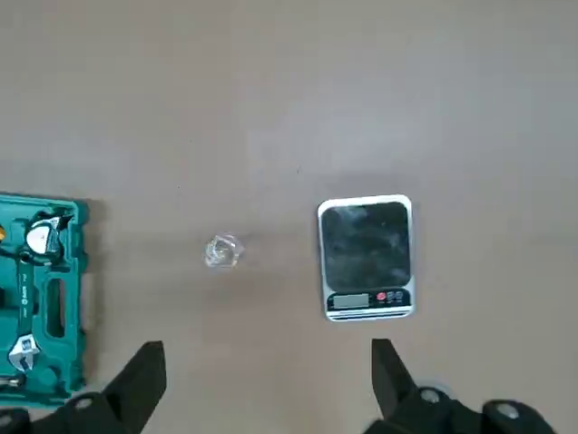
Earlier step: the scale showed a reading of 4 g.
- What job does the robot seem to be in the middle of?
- It may be about to pick up the small clear object, perhaps to weigh it, but nothing is being held yet.
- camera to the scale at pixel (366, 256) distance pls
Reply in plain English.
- Depth: 56.3 cm.
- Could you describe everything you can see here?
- A plain beige-grey surface holds a silver and black digital scale on the right and a small clear, shiny object near the middle. A teal tool case with metal tools in it is cut off at the left edge. Two black gripper fingers reach in from the bottom.
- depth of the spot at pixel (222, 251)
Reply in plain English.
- It's 59.1 cm away.
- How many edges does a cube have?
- Twelve edges
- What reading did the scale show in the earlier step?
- It showed 4 g.
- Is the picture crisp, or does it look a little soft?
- It looks a little soft, with fine details slightly blurred.
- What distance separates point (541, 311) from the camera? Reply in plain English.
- Its depth is about 59.3 cm.
